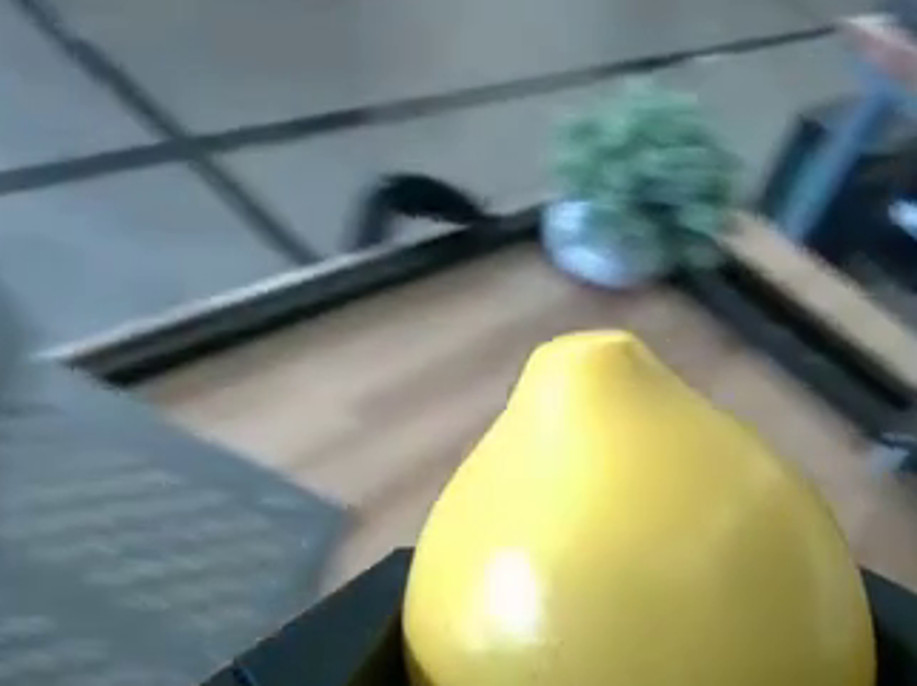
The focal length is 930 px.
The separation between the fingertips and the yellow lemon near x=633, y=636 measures 4 centimeters.
